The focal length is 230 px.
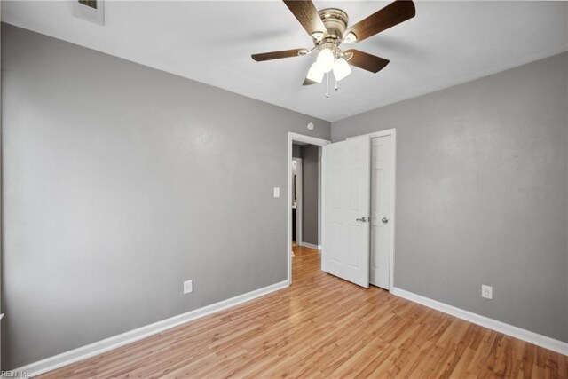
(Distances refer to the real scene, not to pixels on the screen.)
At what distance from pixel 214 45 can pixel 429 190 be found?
8.81 feet

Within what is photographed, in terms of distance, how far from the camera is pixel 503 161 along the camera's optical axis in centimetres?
223

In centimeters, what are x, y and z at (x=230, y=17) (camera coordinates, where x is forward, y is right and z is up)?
(159, -37, 117)

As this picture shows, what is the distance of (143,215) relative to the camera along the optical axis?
2152 millimetres

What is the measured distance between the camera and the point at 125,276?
205cm

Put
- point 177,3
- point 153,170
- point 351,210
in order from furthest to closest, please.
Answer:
point 351,210 → point 153,170 → point 177,3

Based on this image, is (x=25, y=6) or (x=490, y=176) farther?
(x=490, y=176)

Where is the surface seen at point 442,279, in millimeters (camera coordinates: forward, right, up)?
(2611, 1776, -1005)

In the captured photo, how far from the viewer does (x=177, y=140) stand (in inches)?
92.0

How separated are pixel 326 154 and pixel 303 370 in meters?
2.82

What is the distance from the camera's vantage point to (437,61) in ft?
6.90

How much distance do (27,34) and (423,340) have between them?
4.02 m

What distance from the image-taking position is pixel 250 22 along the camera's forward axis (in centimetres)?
164

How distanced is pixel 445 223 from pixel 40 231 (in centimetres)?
370

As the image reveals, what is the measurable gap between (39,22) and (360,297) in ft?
12.8

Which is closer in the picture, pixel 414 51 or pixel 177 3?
pixel 177 3

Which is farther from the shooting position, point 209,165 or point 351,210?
point 351,210

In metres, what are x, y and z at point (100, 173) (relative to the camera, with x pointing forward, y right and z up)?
(1.95, -1.53, 0.13)

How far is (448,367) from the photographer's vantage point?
1782mm

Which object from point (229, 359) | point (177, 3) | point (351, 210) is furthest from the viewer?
point (351, 210)

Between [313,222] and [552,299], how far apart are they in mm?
3672

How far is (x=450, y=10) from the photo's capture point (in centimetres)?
150

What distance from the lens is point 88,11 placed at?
5.03 ft
